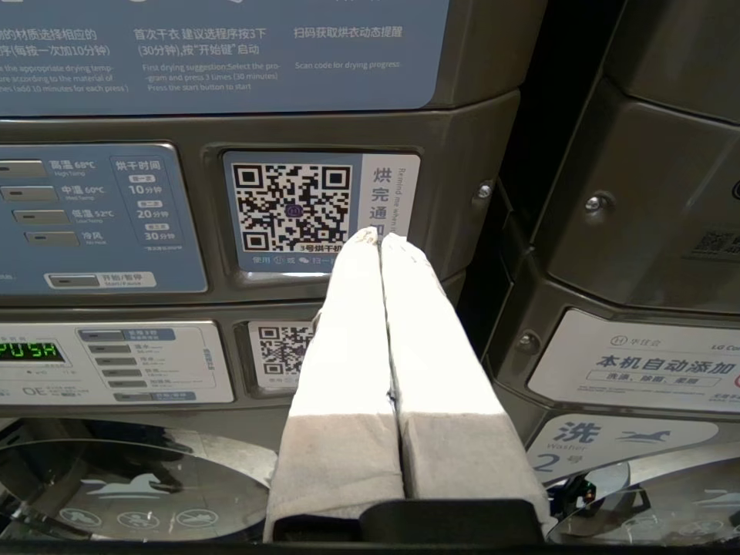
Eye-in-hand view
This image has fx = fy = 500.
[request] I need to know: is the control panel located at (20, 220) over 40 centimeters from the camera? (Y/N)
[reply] N
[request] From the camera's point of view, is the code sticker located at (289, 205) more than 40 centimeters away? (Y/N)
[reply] N
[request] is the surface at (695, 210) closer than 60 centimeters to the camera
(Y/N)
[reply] Y
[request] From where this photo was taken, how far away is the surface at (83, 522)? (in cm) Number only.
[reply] 62.2
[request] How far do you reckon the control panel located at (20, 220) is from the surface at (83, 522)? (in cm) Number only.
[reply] 54.0
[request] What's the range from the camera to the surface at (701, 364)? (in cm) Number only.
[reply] 38.9
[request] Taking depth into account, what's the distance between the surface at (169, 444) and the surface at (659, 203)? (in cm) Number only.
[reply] 45.5
